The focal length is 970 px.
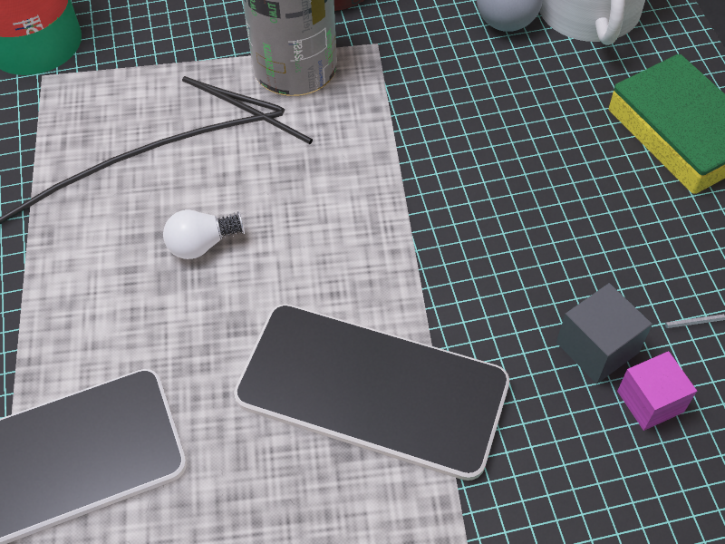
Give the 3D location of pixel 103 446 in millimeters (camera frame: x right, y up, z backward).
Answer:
(-155, -105, -579)

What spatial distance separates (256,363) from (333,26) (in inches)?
10.42

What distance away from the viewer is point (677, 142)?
67.9 cm

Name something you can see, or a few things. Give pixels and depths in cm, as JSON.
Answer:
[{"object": "sponge", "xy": [676, 120], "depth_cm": 69.1}, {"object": "cube", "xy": [656, 390], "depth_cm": 57.2}]

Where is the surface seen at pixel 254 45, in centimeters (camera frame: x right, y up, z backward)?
(-8.0, 16.7, -71.5)

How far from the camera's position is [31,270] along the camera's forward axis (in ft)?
2.165

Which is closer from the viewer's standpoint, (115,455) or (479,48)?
(115,455)

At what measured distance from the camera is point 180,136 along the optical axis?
0.719 metres

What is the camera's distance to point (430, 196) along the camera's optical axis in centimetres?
69.1

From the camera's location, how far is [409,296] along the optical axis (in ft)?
2.110

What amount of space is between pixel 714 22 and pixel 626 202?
3.302 feet

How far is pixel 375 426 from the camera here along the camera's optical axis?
1.914ft

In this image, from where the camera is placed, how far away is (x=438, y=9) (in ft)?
2.619

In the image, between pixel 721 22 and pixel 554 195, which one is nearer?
pixel 554 195

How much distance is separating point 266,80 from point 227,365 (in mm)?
237

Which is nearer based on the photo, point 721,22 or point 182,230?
point 182,230

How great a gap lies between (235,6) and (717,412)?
1.618 feet

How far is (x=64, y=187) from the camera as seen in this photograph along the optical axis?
699 millimetres
